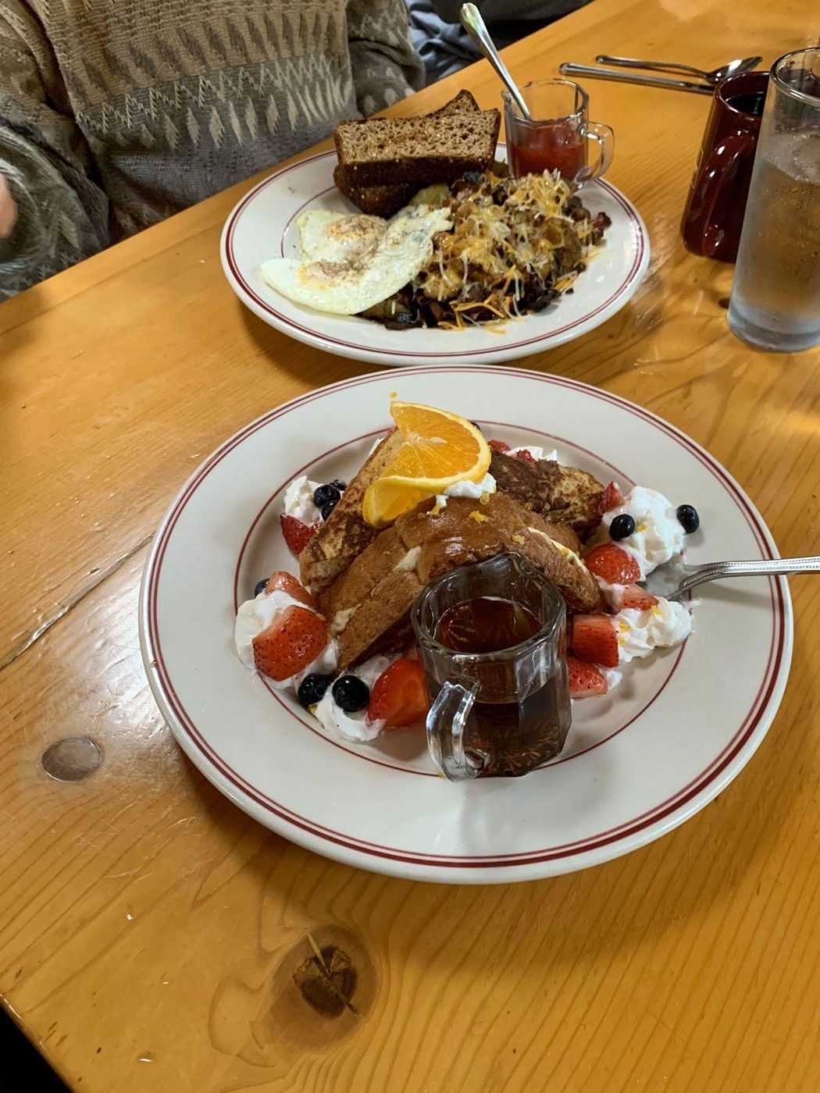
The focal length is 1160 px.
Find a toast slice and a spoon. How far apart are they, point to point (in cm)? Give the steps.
Toast slice: pixel (435, 554), depth ≈ 50.2 cm
Spoon: pixel (696, 71), depth ≈ 90.7 cm
Gap in the image plane ≈ 43.0 cm
Depth gap = 90.7 - 50.2 = 40.5 cm
Distance = sqrt(gap in the image plane^2 + depth gap^2) = sqrt(43.0^2 + 40.5^2) = 59.1 cm
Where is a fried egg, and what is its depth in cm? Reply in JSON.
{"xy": [360, 269], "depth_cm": 72.1}
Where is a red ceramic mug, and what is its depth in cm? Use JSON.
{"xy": [724, 169], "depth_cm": 69.1}
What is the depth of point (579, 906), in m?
0.45
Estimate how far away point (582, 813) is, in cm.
45.0
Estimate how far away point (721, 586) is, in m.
0.52
